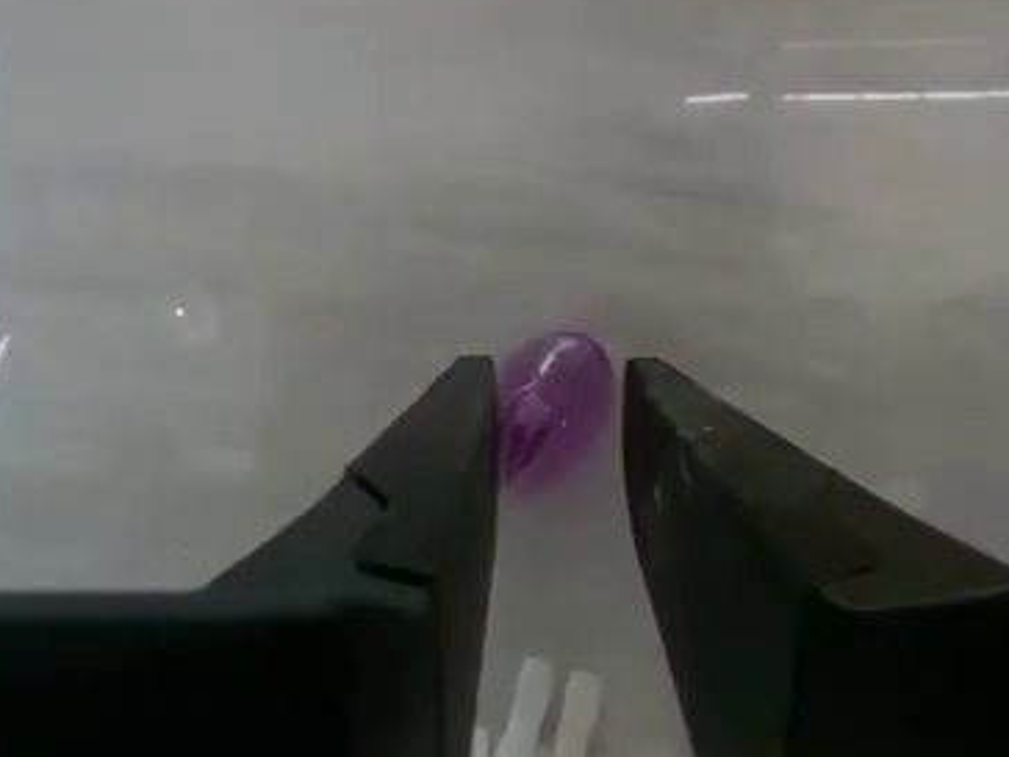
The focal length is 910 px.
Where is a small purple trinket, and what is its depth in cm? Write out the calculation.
Pixel: (558, 370)
Edge pixels: (555, 334), (555, 478)
Apparent size = 478 - 334 = 144 px
Actual size ≈ 1.9 cm
Depth = focal length × actual size / apparent size = 910 × 1.9 / 144 = 12.0 cm
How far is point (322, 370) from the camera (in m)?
0.12
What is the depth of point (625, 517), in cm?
11.5
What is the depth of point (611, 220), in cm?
11.4
